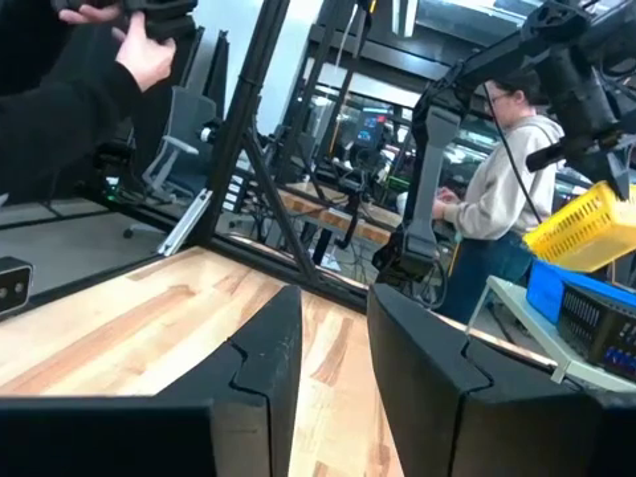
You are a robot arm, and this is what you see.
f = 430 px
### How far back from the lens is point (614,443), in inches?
It's about 1.5 in away.

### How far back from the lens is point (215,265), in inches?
It's about 29.6 in away.

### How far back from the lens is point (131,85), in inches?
It's about 18.7 in away.

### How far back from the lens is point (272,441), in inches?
It's about 2.4 in away.

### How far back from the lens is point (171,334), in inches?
It's about 18.9 in away.

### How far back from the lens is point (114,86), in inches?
It's about 18.3 in away.

